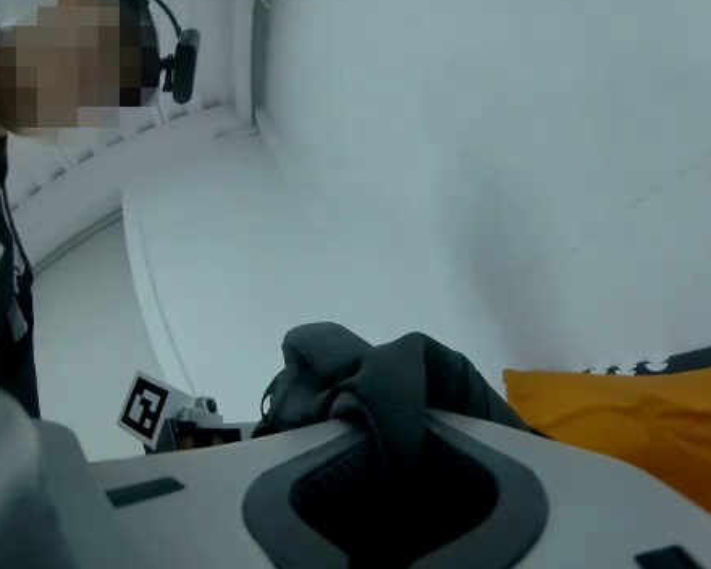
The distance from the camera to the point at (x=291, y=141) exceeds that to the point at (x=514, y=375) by 0.8 m.
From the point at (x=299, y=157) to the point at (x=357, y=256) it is 0.6 m.
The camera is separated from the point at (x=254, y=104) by 1.5 m.
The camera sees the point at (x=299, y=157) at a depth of 1.3 m.
